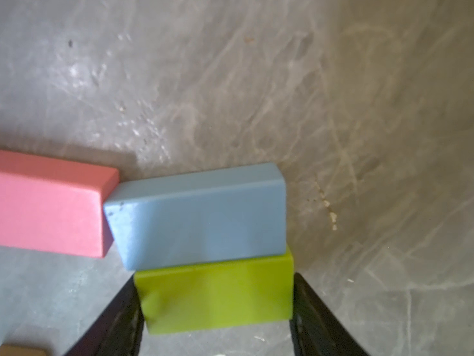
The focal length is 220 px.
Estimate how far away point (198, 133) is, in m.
0.079
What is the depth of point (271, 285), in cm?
8.1
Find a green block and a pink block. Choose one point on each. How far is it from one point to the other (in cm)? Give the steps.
Green block: at (212, 296), depth ≈ 8.2 cm
Pink block: at (6, 199), depth ≈ 7.1 cm
Difference in the image plane ≈ 7.7 cm
Depth difference = 8.2 - 7.1 = 1.1 cm
Straight-line distance = √(difference in the image plane² + depth difference²) = √(7.7² + 1.1²) = 7.8 cm
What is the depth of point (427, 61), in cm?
7.2
